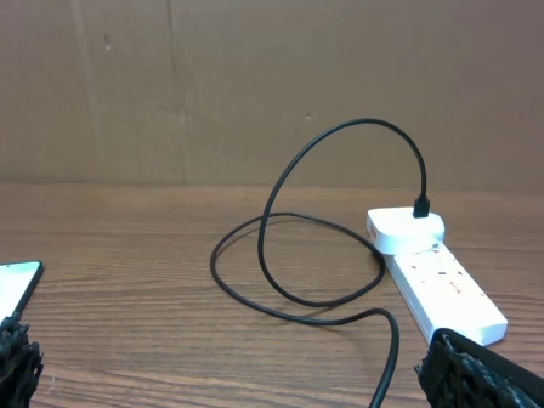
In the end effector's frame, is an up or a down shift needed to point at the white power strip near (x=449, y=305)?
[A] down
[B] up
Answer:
A
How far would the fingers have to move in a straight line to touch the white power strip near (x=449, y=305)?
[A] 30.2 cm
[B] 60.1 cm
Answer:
A
